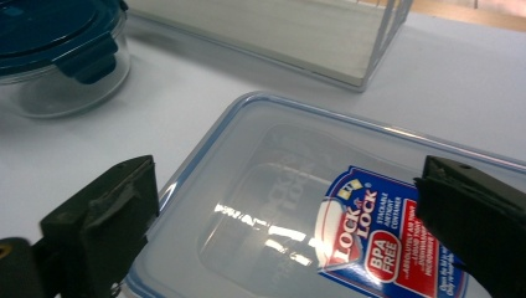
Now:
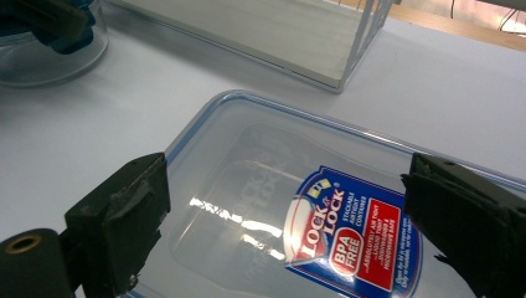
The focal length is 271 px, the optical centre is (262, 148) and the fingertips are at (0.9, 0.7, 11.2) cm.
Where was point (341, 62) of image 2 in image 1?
[363, 60]
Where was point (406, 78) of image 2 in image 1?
[432, 73]
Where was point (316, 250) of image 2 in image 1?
[350, 254]
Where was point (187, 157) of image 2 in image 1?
[211, 161]
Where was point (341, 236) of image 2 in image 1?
[376, 239]
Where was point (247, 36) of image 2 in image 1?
[265, 39]
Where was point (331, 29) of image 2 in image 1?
[351, 27]
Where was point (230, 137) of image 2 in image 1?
[253, 139]
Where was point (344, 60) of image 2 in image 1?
[366, 57]
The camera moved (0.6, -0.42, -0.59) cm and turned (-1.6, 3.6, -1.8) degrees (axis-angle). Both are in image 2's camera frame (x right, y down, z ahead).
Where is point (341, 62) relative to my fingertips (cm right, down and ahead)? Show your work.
In image 1: (363, 60)
Lens distortion: small
Corrected for the turn = (363, 60) rotated by (1.6, -3.6, 1.8) degrees = (348, 56)
Shift in x = 348 - 341 = 7 px, too small to triangulate
Estimated depth ≈ 28.0 cm
Right of the camera = (x - centre x) × depth / focal length = (341 - 262) × 28.0 / 271 = 8.2 cm
Down from the camera = (y - centre y) × depth / focal length = (62 - 148) × 28.0 / 271 = -8.9 cm
Offset = (right, down, depth) - fingertips = (8.2, -8.9, 28.0) - (0.9, 0.7, 11.2) = (7.3, -9.6, 16.8) cm
If I closed now, would that point be between the fingertips? no
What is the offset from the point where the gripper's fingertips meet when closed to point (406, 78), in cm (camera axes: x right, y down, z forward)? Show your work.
In image 1: (432, 73)
Lens distortion: small
Corrected for the turn = (432, 73) rotated by (1.6, -3.6, 1.8) degrees = (413, 73)
Shift in x = 413 - 406 = 7 px, too small to triangulate
Estimated depth ≈ 28.8 cm
Right of the camera = (x - centre x) × depth / focal length = (406 - 262) × 28.8 / 271 = 15.3 cm
Down from the camera = (y - centre y) × depth / focal length = (78 - 148) × 28.8 / 271 = -7.4 cm
Offset = (right, down, depth) - fingertips = (15.3, -7.4, 28.8) - (0.9, 0.7, 11.2) = (14.4, -8.1, 17.6) cm
If I closed now, would that point be between the fingertips? no
